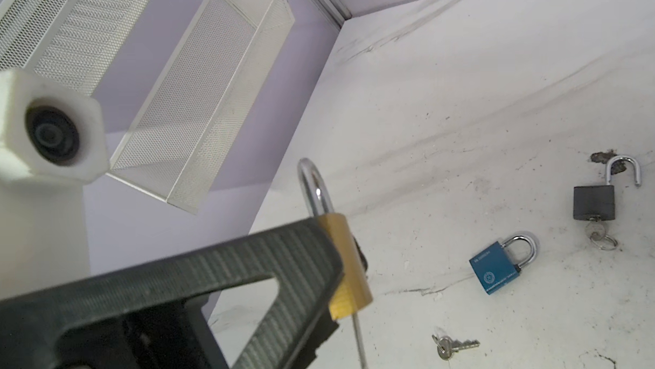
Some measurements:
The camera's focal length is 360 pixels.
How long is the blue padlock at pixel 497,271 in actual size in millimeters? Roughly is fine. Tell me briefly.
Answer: It's 65mm long.
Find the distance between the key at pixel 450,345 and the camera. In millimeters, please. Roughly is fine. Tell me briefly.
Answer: About 358mm.
